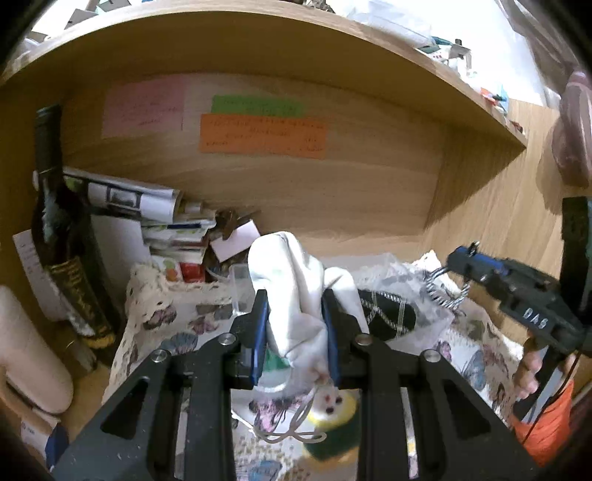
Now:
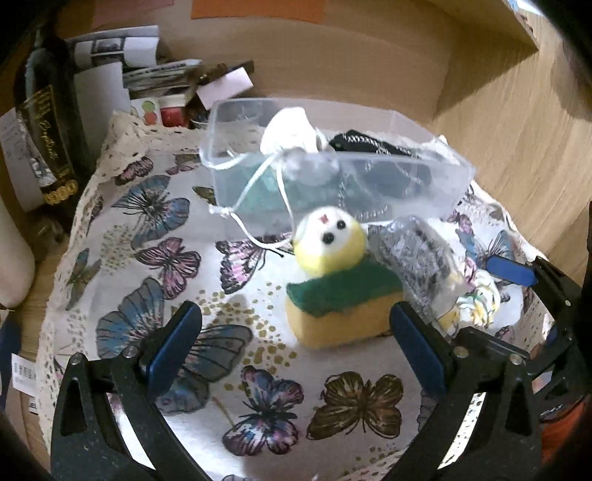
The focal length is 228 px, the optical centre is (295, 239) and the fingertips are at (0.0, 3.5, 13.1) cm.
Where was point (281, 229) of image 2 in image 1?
[295, 392]
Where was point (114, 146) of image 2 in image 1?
[139, 294]
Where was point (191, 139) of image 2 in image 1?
[210, 293]
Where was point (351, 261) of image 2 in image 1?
[345, 421]
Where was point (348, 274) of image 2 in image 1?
[343, 431]
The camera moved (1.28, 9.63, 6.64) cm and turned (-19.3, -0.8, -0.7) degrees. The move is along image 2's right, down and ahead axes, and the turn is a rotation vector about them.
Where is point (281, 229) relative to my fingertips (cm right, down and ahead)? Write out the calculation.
Match in image 1: (295, 392)
Lens distortion: too large to triangulate
Estimated depth ≈ 17.4 cm
Right of the camera = (x - centre x) · depth / focal length = (281 - 295) · 17.4 / 228 = -1.1 cm
Down from the camera = (y - centre y) · depth / focal length = (229 - 239) · 17.4 / 228 = -0.8 cm
Offset = (right, down, depth) - fingertips = (-1.1, -0.8, 17.4) - (0.0, 3.5, 13.1) = (-1.1, -4.3, 4.3) cm
Would the fingertips close on that exact spot? no
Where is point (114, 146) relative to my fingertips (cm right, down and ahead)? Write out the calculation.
Match in image 1: (139, 294)
Lens distortion: too large to triangulate
Estimated depth ≈ 19.0 cm
Right of the camera ≈ -21.6 cm
Down from the camera ≈ -11.1 cm
Offset = (right, down, depth) - fingertips = (-21.6, -11.1, 19.0) - (0.0, 3.5, 13.1) = (-21.6, -14.6, 5.9) cm
Would the fingertips close on that exact spot? no
